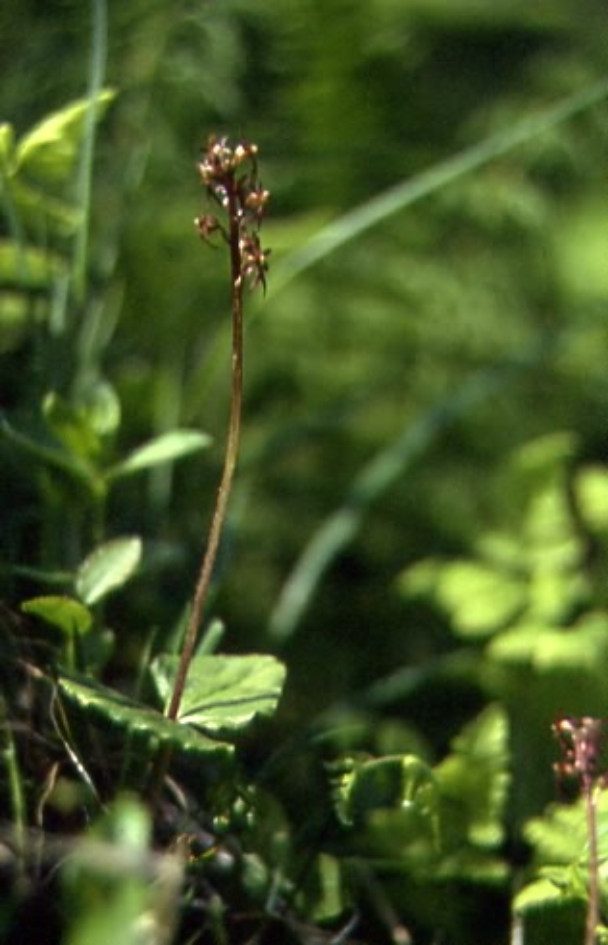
distance camera to the blade of grass at (381, 482): 38.2 centimetres
distance from the green leaf at (139, 716) to the blade of grass at (381, 482): 12.9 centimetres
distance from the point at (251, 599) to the point at (591, 668): 7.8 centimetres
true distance the point at (539, 383) to the point at (535, 539): 10.7 centimetres
less depth (the point at (539, 383) vs the green leaf at (139, 716)): the green leaf at (139, 716)
the point at (251, 599) z distance from camera: 39.4 centimetres
measured depth of the point at (591, 668): 34.5 centimetres
the point at (535, 539) distance from viewpoint: 38.1 centimetres
